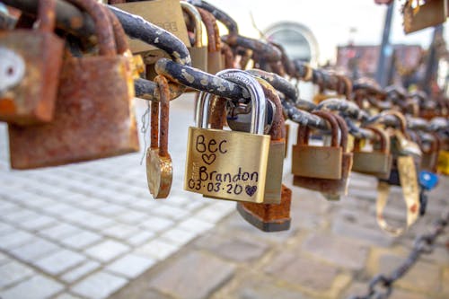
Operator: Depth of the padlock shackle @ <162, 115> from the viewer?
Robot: 30 cm.
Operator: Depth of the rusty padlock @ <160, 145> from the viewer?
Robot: 32 cm.
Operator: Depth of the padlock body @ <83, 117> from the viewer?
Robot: 24 cm.
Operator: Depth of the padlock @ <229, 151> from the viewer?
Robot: 33 cm.
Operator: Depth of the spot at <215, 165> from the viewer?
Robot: 33 cm.
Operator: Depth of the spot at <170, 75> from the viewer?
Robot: 30 cm.
